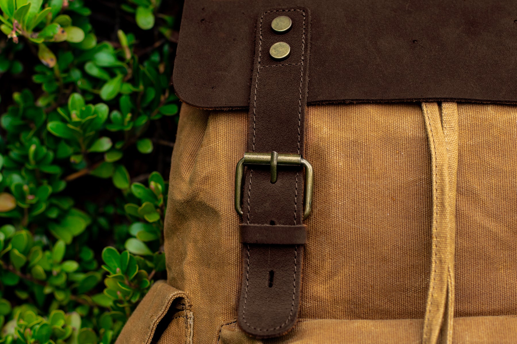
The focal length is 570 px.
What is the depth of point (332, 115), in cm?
39.6
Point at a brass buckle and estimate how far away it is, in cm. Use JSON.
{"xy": [273, 164], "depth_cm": 38.4}
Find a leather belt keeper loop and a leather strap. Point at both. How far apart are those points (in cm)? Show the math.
Leather belt keeper loop: at (273, 234), depth: about 38.1 cm
Leather strap: at (281, 195), depth: about 38.7 cm
Offset in the image plane: about 2.6 cm
Depth offset = 38.7 - 38.1 = 0.6 cm
Distance = sqrt(offset in the image plane^2 + depth offset^2) = sqrt(2.6^2 + 0.6^2) = 2.7 cm
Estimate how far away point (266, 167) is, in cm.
39.1
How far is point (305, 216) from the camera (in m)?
0.385
